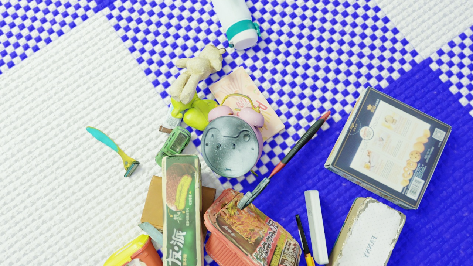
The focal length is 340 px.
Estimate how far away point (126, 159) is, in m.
0.672
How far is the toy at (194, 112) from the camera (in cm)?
68.4
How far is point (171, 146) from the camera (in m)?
0.654
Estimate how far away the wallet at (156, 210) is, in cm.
66.3
